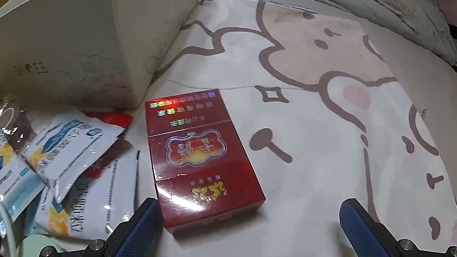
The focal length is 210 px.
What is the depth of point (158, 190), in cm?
9.8
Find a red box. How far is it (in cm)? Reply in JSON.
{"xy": [206, 181], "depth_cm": 10.7}
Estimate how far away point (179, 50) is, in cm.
19.8
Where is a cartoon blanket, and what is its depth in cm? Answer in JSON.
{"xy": [330, 129], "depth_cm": 17.7}
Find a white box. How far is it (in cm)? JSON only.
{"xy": [85, 36], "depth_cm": 9.0}
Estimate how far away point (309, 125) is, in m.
0.18
